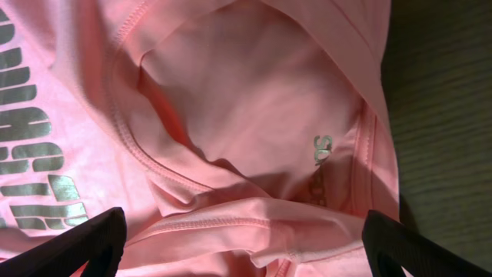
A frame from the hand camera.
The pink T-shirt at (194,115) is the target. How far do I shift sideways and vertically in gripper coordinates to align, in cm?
Left by 2.5 cm, then up by 2.9 cm.
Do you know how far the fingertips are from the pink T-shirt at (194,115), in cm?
6.1 cm.
